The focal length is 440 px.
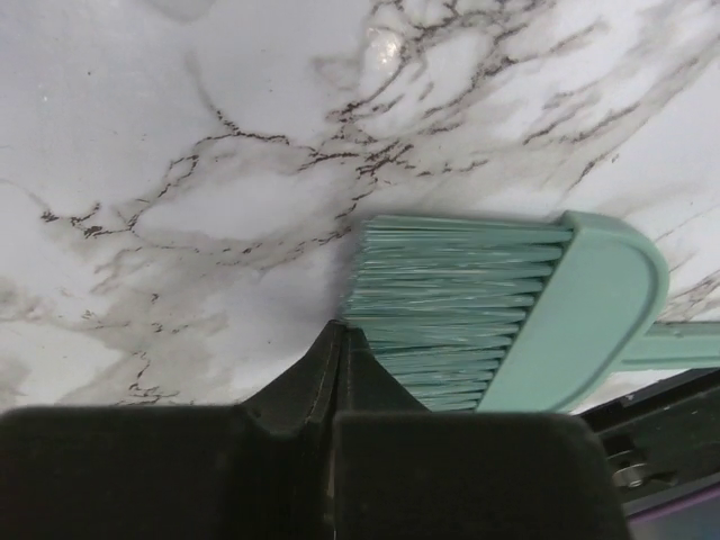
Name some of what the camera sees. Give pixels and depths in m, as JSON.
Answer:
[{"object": "teal brush", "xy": [474, 315], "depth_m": 0.149}]

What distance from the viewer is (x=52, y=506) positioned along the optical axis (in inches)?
1.17

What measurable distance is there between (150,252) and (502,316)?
0.371 feet

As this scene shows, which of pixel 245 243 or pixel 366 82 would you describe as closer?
pixel 366 82

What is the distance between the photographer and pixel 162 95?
9.5 centimetres

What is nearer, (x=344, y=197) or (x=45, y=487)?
(x=45, y=487)

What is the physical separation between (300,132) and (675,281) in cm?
14.7

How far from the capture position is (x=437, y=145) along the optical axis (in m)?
0.111

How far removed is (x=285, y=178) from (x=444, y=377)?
0.099 meters

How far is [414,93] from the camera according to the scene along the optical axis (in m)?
0.102

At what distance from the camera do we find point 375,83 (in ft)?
0.325

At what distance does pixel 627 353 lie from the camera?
0.181 m

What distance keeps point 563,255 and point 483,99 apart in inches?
2.31

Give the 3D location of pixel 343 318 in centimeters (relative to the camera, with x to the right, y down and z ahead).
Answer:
(-0.6, 1.4, 14.6)

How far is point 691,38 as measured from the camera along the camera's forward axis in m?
0.102

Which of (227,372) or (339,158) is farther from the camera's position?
(227,372)

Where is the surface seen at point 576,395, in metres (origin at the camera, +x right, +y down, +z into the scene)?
(0.095, 0.053, 0.195)

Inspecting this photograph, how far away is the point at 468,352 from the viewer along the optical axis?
16.1 centimetres
